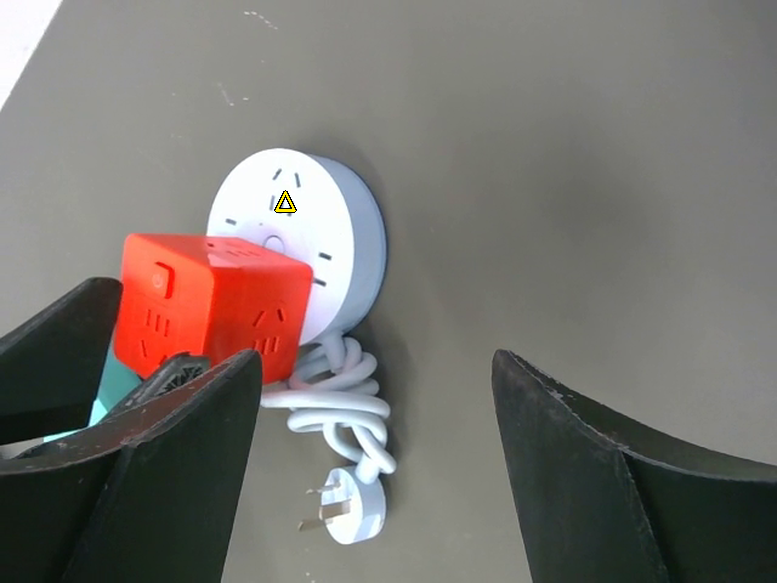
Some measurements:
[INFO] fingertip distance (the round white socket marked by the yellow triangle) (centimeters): 11.6
